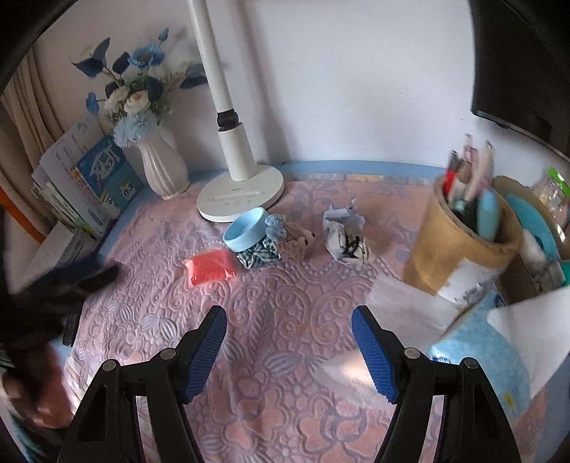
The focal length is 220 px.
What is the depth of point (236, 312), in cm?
24.4
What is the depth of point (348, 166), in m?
0.388
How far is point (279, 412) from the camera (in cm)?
16.9
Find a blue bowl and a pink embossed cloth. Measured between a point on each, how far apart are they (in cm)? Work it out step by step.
Blue bowl: at (246, 233), depth ≈ 26.2 cm
Pink embossed cloth: at (270, 356), depth ≈ 20.6 cm
Offset across the image ≈ 13.3 cm
Depth offset = 26.2 - 20.6 = 5.6 cm
Straight-line distance = sqrt(offset across the image^2 + depth offset^2) = sqrt(13.3^2 + 5.6^2) = 14.4 cm
